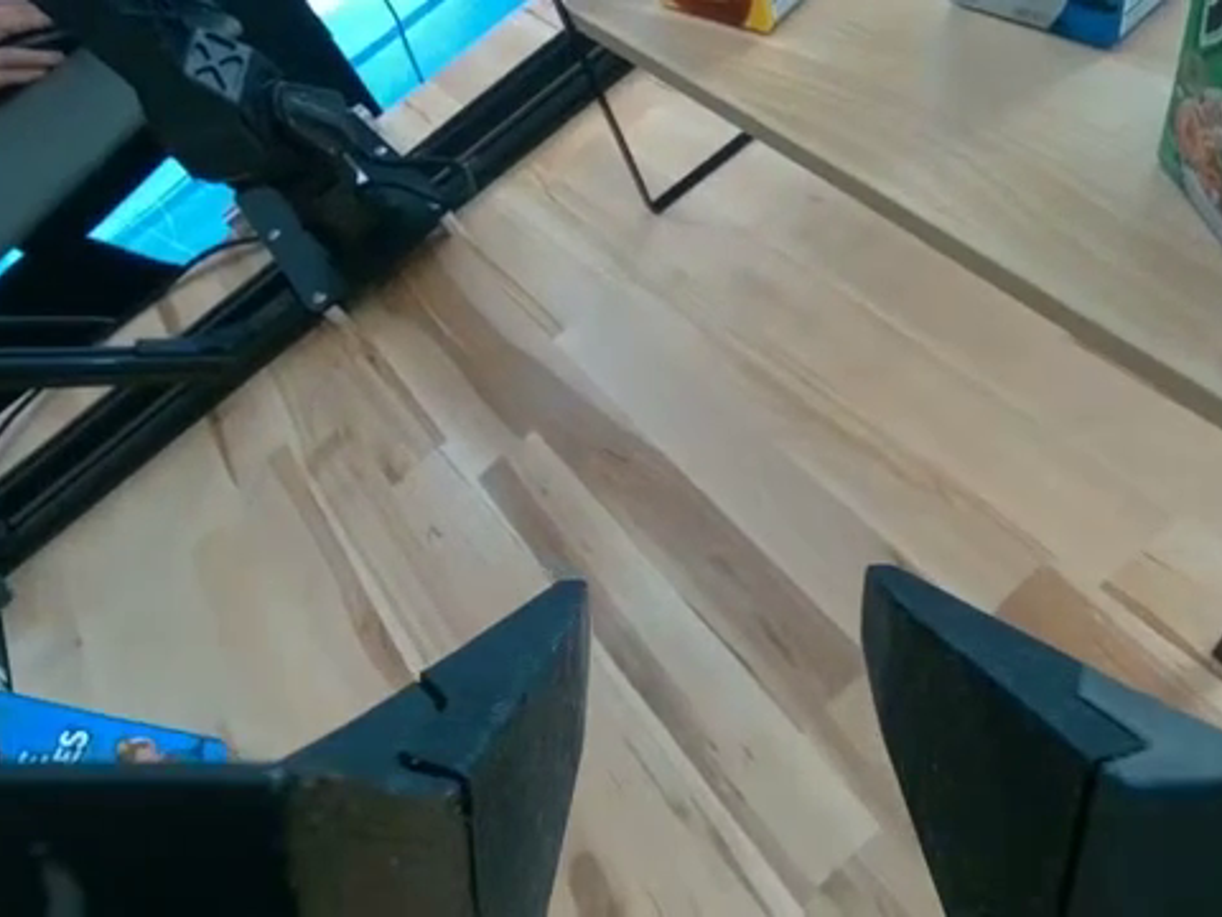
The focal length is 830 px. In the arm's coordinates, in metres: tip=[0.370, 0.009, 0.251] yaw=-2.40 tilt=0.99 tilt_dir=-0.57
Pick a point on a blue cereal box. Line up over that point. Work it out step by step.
Blue cereal box: at (49, 734)
Going straight down, the gripper lands at: (929, 862)
Error right in the image ≈ -0.350 m
Error up in the image ≈ 0.052 m
Image right, in the arm's axes = (cos(yaw), sin(yaw)) = (cos(-2.40), sin(-2.40)) = (-0.737, -0.675)
Image up, in the arm's axes = (-sin(yaw), cos(yaw)) = (0.675, -0.737)
Move = error right × image right + error up × image up = -0.350 × (-0.737, -0.675) + 0.052 × (0.675, -0.737) = (0.293, 0.198) m
New position = tip + move = (0.370, 0.009) + (0.293, 0.198) = (0.663, 0.207) m
Distance to move = √(0.293² + 0.198²) = 0.354 m
Lined up already (within 0.02 m)? 0.354 ≥ 0.02, so no
